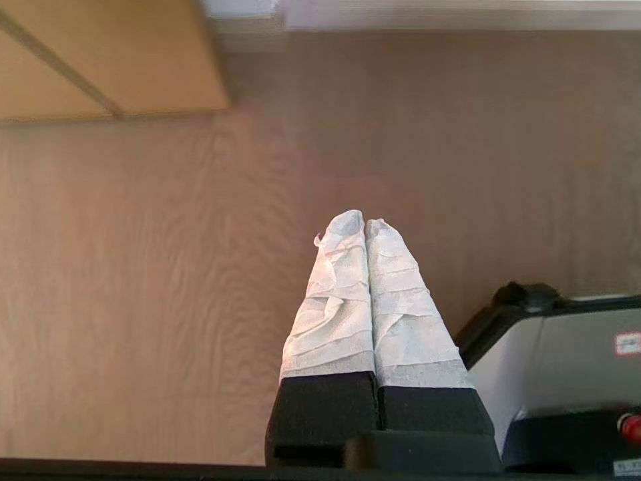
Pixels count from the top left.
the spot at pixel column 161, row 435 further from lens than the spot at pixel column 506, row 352 yes
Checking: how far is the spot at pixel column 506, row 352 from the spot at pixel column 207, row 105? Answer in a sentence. Between the spot at pixel column 506, row 352 and the spot at pixel column 207, row 105, the distance is 19.9 inches.
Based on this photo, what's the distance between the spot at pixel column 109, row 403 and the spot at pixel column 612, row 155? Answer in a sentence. The vector from the spot at pixel column 109, row 403 to the spot at pixel column 612, row 155 has a length of 35.6 inches.
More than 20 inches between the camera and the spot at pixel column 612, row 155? yes
